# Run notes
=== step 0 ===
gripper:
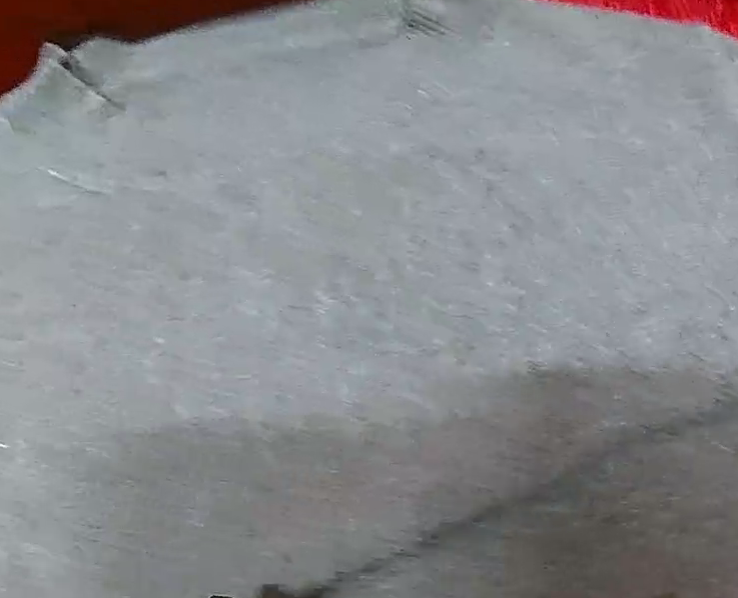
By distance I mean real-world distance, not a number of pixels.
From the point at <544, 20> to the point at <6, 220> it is 0.197 m.
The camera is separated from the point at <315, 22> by 0.211 m.
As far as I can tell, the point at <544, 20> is 0.199 m from the camera.
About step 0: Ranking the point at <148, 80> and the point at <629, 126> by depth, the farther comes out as the point at <148, 80>.
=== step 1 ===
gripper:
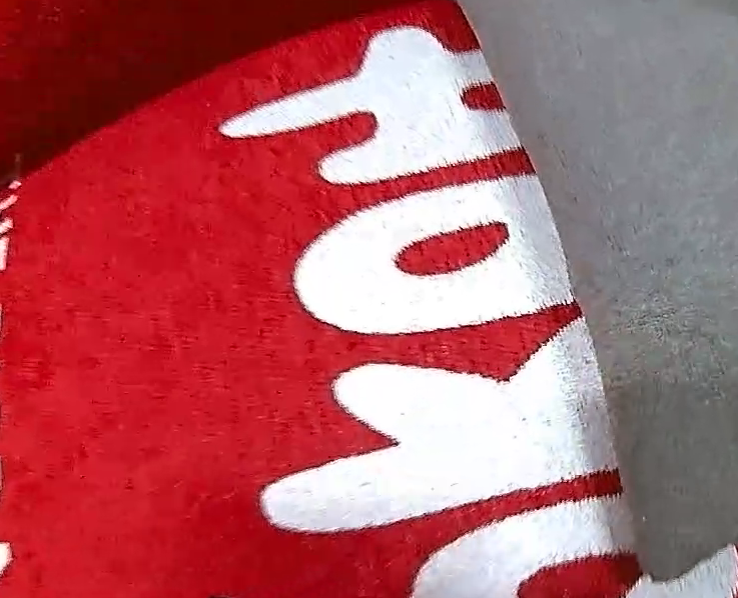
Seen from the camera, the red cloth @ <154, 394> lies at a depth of 0.258 m.
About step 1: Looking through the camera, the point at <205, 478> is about 0.237 m away.
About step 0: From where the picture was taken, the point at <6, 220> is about 0.192 m away.
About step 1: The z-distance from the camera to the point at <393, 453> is 0.222 m.
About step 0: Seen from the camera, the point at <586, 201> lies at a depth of 0.168 m.
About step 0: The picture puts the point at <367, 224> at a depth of 0.172 m.
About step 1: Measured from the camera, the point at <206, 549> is 0.226 m away.
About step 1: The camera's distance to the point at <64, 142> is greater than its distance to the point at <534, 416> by 0.129 m.
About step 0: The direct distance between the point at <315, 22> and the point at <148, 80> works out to 0.063 m.
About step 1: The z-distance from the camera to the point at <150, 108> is 0.339 m.
